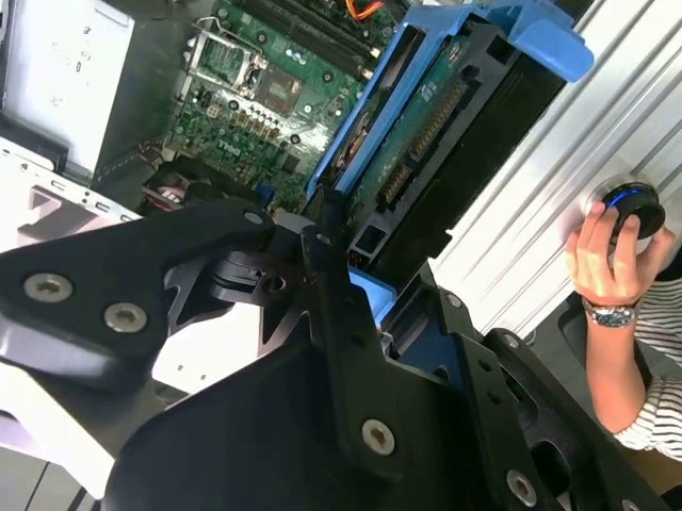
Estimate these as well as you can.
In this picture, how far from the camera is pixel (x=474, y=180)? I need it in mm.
Roughly 117 millimeters.
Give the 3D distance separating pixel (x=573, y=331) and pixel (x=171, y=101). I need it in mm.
approx 642 millimeters
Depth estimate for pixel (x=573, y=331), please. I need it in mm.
The camera is 647 millimeters from pixel (x=573, y=331).
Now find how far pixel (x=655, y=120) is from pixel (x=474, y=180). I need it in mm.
They're about 470 millimeters apart.
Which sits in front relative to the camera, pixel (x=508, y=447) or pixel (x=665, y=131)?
Looks like pixel (x=508, y=447).
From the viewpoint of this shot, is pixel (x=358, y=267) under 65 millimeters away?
no
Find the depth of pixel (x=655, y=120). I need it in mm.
453 millimeters, roughly.
